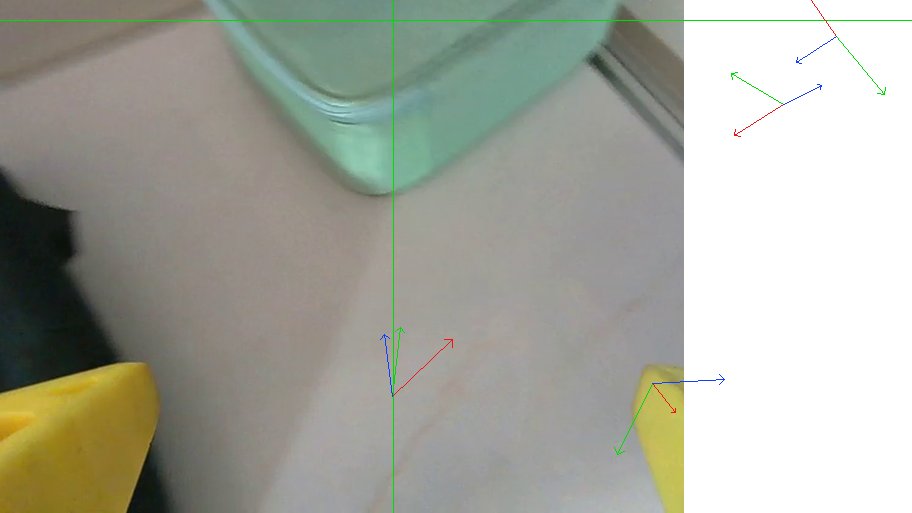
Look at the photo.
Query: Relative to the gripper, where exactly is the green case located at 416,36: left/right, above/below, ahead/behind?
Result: 1.2 cm right, 4.5 cm up and 21.2 cm forward.
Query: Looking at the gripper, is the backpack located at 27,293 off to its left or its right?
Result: Confirmed: left.
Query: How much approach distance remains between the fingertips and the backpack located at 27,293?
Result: Close to 15.1 cm.
